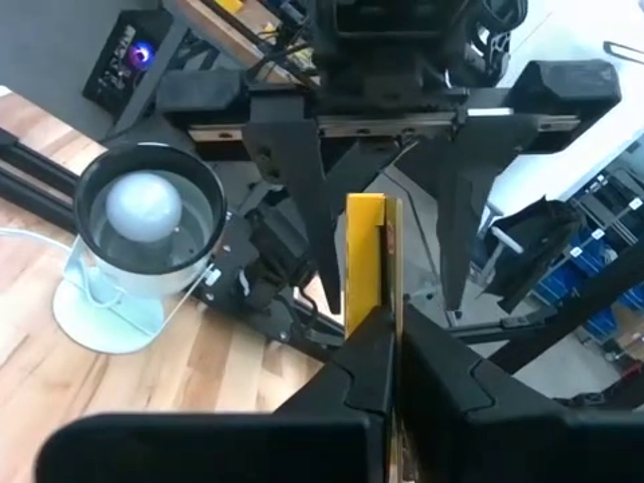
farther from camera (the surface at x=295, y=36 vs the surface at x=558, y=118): the surface at x=295, y=36
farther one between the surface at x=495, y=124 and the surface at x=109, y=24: the surface at x=109, y=24
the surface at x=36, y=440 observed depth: 35 cm
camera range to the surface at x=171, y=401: 43 cm
